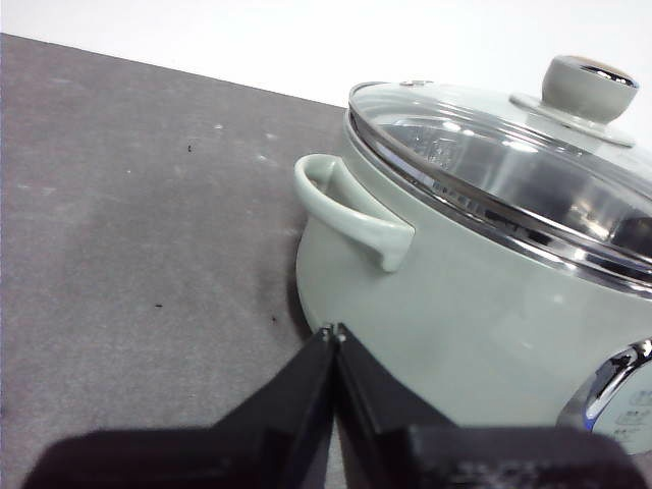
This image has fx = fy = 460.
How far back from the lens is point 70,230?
Looks like 32.8 cm.
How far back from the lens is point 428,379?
Looks like 22.8 cm.
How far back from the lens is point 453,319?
Looks like 20.9 cm.
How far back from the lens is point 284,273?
Looks like 35.3 cm.
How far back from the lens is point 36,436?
Looks like 20.8 cm.
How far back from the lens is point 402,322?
Looks like 22.6 cm.
